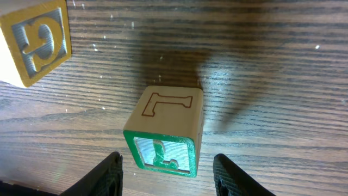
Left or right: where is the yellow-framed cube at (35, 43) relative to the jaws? left
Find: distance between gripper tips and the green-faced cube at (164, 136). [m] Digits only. 0.031
